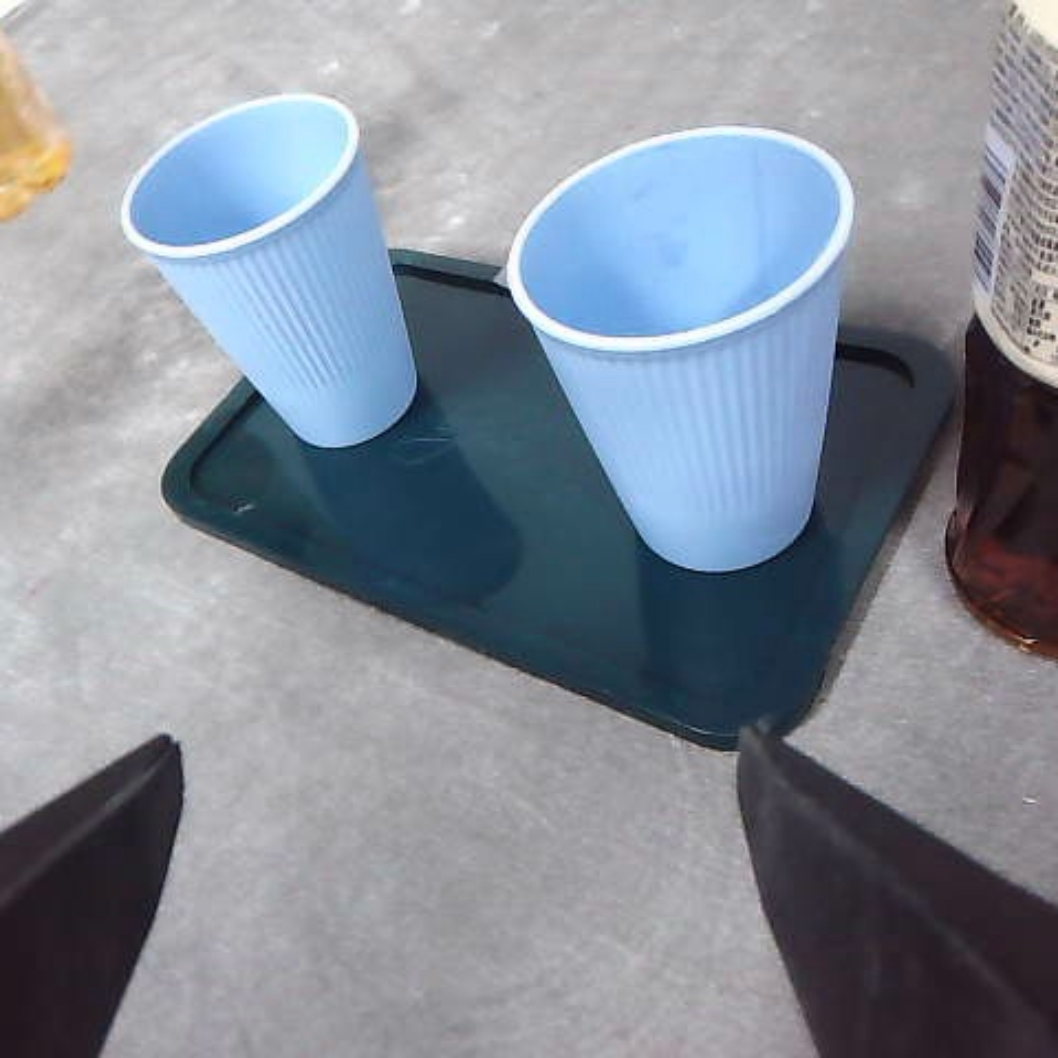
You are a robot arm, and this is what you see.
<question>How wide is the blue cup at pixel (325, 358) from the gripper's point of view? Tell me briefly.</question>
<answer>Approximately 7.0 centimeters.</answer>
